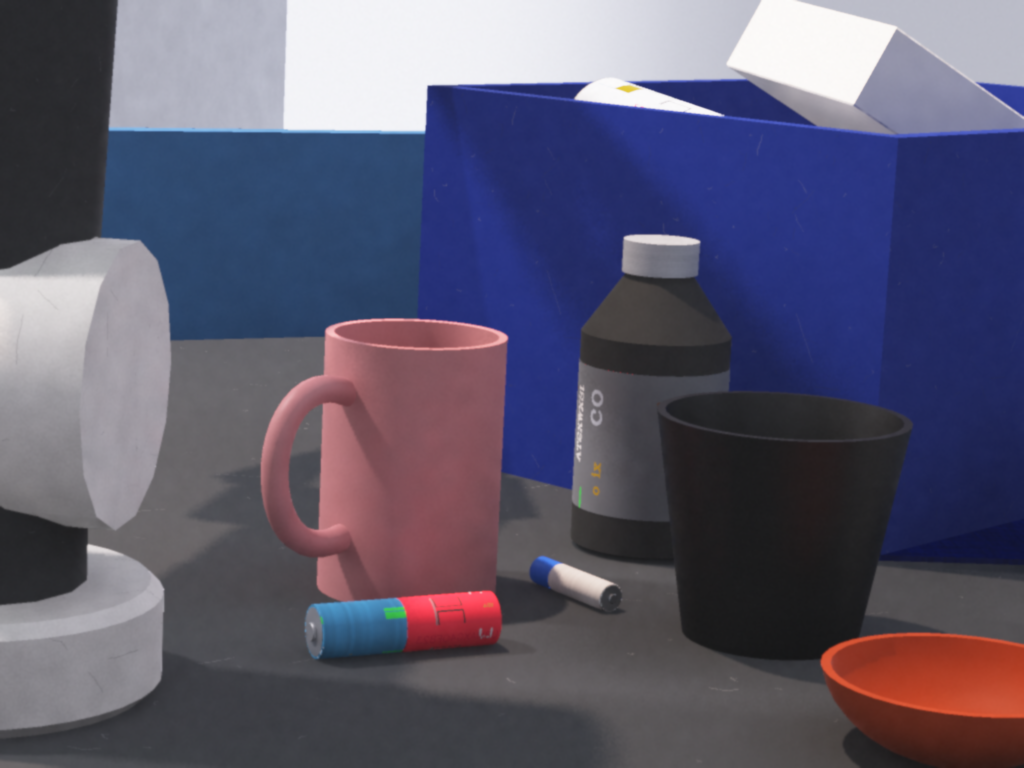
1. Tell me the distance between the bowl at [936, 685] and the cup at [777, 516].
Best guess: 8.0 centimeters.
2. need width of the cup at [777, 516]
roughly 7.4 centimeters
3. How far does the cup at [777, 516] lie from the point of view of this shot?
It's roughly 84.1 centimeters from the lens.
4. distance camera the battery at [576, 584]
About 91.7 centimeters.
5. Need depth of the bowl at [936, 685] from the camera.
It's about 80.3 centimeters away.
